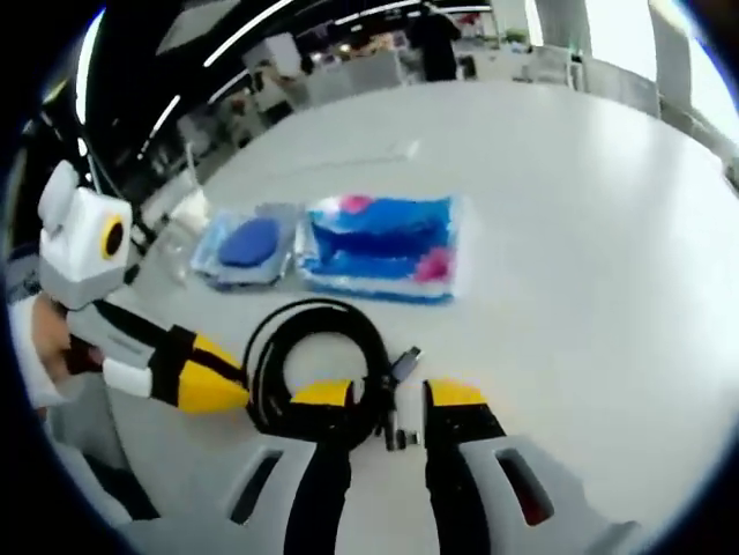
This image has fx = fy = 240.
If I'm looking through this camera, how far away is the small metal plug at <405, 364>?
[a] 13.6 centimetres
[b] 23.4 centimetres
[a] 13.6 centimetres
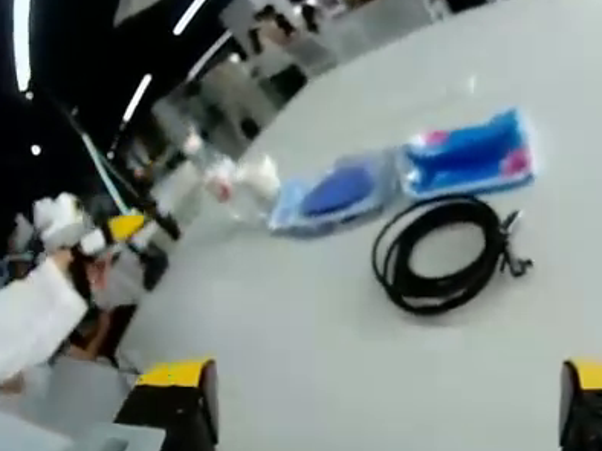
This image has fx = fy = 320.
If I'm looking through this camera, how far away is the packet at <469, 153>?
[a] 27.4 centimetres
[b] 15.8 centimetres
[a] 27.4 centimetres
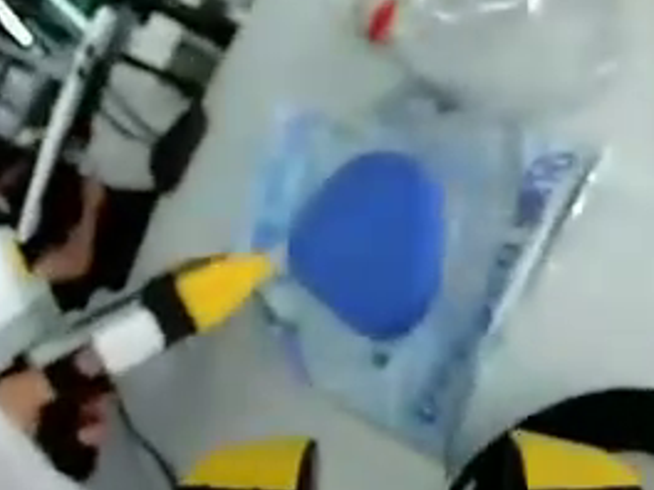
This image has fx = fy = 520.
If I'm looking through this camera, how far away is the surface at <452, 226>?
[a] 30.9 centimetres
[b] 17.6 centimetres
[b] 17.6 centimetres
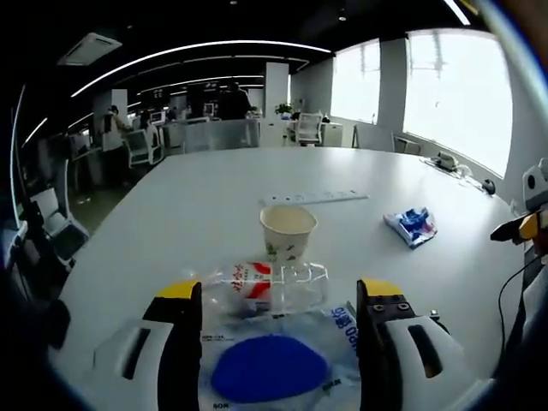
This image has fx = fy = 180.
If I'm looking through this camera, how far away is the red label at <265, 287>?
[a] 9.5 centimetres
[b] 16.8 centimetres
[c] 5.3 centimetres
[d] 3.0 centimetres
[b] 16.8 centimetres
